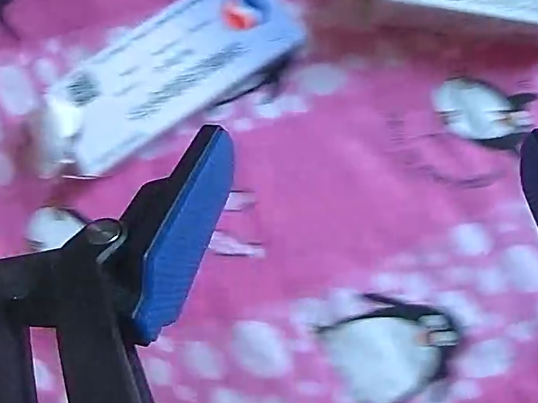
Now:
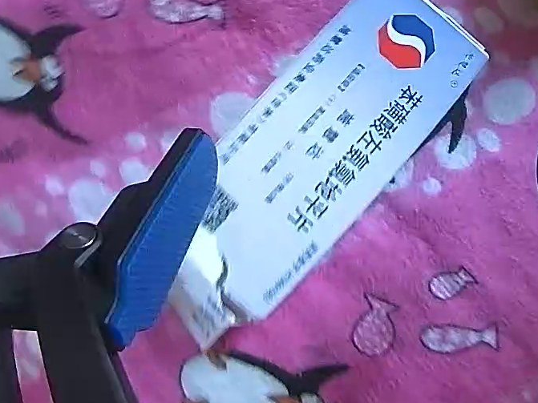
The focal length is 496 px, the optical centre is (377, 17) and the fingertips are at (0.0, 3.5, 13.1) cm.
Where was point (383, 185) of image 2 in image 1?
[202, 105]
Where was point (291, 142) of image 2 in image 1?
[145, 60]
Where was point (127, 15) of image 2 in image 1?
out of view
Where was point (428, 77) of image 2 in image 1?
[254, 38]
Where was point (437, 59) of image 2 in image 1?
[264, 28]
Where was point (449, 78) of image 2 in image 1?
[269, 43]
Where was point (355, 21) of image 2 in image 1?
out of view
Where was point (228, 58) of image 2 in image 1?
[127, 1]
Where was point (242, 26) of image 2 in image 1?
out of view
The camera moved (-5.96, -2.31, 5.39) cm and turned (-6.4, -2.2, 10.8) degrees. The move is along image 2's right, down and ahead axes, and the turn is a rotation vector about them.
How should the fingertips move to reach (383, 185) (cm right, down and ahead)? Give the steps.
Same point in image 1: (202, 105)
Lens distortion: too large to triangulate
Depth by eye ≈ 13.9 cm
Right of the camera ≈ 0.2 cm
Down from the camera ≈ 4.9 cm
Offset = (right, down, depth) - fingertips = (0.2, 4.9, 13.9) - (0.0, 3.5, 13.1) = (0.2, 1.4, 0.8) cm
Between the fingers? maybe
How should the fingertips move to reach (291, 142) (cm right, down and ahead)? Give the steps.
Same point in image 1: (145, 60)
Lens distortion: too large to triangulate
Depth by eye ≈ 13.9 cm
Right of the camera = (x - centre x) · depth / focal length = (291 - 377) · 13.9 / 496 = -2.4 cm
Down from the camera = (y - centre y) · depth / focal length = (142 - 17) · 13.9 / 496 = 3.5 cm
Offset = (right, down, depth) - fingertips = (-2.4, 3.5, 13.9) - (0.0, 3.5, 13.1) = (-2.4, 0.0, 0.8) cm
Between the fingers? maybe
